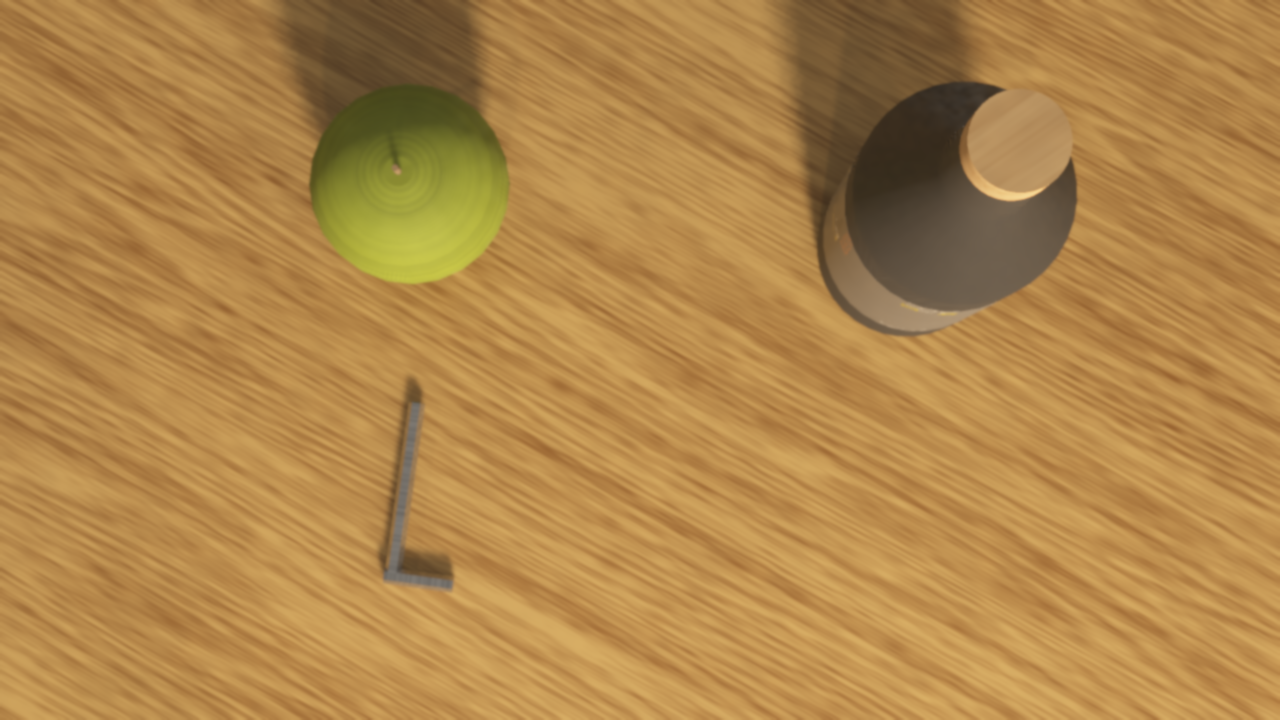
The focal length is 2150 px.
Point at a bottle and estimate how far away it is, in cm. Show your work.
Position in the image: (949, 207)
Edge pixels: (896, 106), (997, 300)
Span in the image = √((997 - 896)² + (300 - 106)²) = 219 px
Real span ≈ 7.4 cm
Depth = focal length · real span / span in the image = 2150 · 7.4 / 219 = 72.6 cm
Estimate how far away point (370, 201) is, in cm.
84.6
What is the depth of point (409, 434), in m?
0.908
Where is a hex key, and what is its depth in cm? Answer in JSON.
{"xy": [403, 513], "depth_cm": 90.6}
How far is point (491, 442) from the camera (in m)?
0.913
